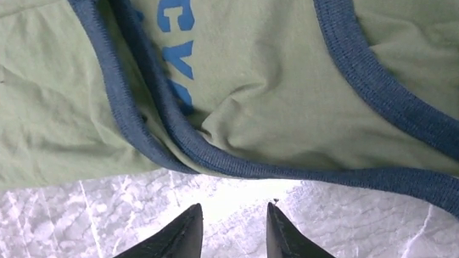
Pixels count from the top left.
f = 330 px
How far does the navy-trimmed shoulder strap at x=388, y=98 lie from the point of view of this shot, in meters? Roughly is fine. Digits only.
0.16
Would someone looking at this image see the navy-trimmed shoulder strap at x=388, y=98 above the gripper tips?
yes
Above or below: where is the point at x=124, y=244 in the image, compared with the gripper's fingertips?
below
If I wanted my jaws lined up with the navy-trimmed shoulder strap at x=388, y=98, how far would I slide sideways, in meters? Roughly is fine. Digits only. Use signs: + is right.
+0.07
